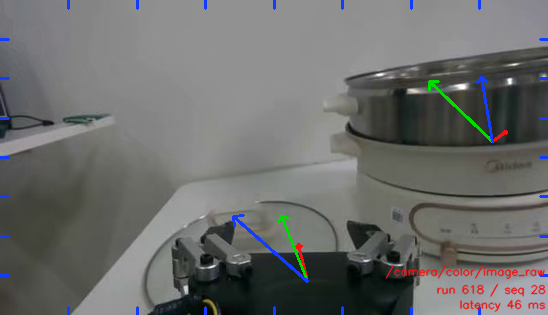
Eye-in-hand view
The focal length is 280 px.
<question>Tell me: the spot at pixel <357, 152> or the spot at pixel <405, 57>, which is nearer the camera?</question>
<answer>The spot at pixel <357, 152></answer>
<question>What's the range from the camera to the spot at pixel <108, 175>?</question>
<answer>0.761 meters</answer>
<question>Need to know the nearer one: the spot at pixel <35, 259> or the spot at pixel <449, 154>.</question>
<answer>The spot at pixel <449, 154></answer>
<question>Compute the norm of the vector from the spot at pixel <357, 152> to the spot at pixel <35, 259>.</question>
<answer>1.002 meters</answer>
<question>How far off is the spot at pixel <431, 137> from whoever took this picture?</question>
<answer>0.292 meters</answer>
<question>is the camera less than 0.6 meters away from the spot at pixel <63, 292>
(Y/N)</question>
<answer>N</answer>
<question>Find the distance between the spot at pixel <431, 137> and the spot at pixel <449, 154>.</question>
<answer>0.025 meters</answer>
